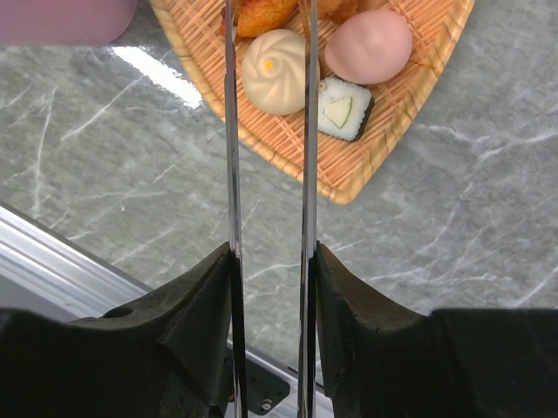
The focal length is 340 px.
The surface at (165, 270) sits 37.6 centimeters from the camera.
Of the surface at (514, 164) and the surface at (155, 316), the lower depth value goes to the surface at (155, 316).
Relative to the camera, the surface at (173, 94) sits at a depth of 29.5 centimeters.
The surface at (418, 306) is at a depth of 36.8 centimeters.
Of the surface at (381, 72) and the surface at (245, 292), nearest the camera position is the surface at (381, 72).
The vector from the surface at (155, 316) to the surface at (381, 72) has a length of 21.6 centimeters.
